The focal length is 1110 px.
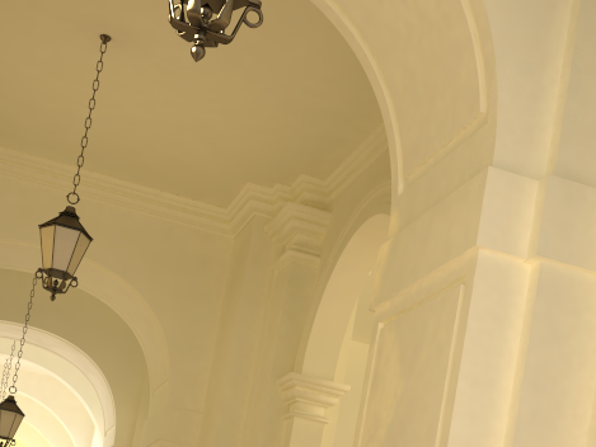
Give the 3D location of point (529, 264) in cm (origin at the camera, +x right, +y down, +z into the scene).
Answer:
(119, 22, 592)

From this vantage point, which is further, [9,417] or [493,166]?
[9,417]

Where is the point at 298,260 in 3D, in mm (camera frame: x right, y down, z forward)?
(2, 423, 12884)

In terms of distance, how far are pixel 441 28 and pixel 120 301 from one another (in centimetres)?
896

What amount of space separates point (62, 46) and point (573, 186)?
6603 millimetres

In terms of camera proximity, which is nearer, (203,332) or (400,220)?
(400,220)

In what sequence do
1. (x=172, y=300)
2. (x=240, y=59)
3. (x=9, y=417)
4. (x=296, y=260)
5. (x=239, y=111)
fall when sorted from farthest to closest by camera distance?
(x=9, y=417) > (x=172, y=300) > (x=296, y=260) > (x=239, y=111) > (x=240, y=59)

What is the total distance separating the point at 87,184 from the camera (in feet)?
46.4

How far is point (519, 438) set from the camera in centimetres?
552

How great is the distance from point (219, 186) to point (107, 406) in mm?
6381

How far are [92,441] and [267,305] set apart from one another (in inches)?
577

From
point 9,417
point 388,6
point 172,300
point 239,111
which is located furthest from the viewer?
point 9,417

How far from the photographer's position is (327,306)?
12105mm

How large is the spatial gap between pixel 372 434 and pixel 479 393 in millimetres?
1090

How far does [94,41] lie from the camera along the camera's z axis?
36.4 feet

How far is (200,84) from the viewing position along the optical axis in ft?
37.8

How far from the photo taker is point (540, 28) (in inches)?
249

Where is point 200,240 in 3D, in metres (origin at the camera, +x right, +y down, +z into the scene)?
(-1.24, 0.22, 14.48)

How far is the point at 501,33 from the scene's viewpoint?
6246mm

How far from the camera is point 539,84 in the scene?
6.24m

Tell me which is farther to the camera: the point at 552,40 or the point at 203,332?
the point at 203,332

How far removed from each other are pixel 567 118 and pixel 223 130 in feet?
21.9

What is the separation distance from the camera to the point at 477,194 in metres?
6.00
